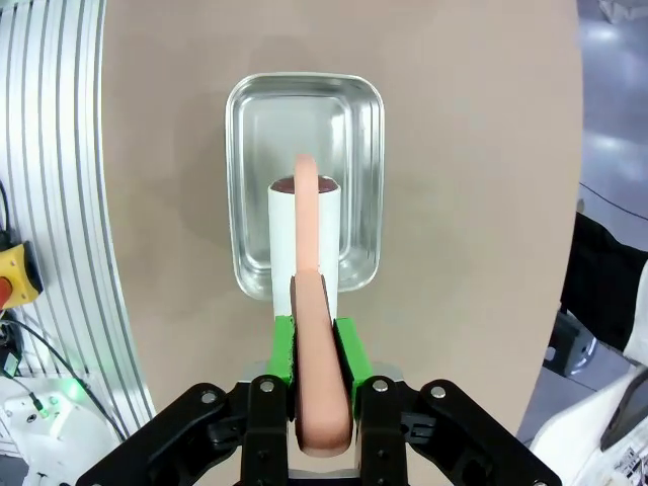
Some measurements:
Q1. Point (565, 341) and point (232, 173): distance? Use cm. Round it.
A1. About 160 centimetres

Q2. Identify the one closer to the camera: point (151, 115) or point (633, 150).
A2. Point (151, 115)

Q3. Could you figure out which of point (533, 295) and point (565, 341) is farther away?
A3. Point (565, 341)

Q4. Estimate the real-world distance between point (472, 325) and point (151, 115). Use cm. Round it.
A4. About 45 centimetres

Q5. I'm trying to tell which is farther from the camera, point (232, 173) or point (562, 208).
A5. Point (562, 208)

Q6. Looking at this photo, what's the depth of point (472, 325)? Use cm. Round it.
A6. About 45 centimetres

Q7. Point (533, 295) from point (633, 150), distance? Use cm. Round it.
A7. About 198 centimetres

